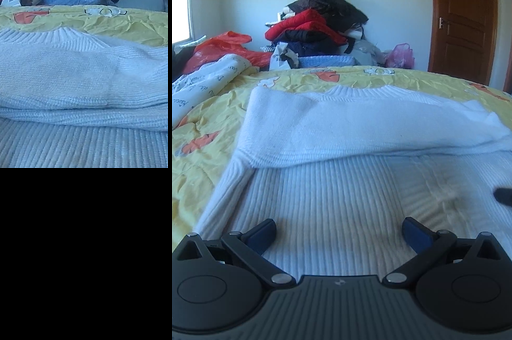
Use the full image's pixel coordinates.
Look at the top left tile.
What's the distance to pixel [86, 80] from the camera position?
~0.23 metres
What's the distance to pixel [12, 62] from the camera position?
~0.26 metres
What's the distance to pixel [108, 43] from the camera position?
~0.34 metres
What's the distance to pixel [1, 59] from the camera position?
~0.28 metres
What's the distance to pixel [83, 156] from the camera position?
~0.16 metres
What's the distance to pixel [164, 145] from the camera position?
~0.16 metres
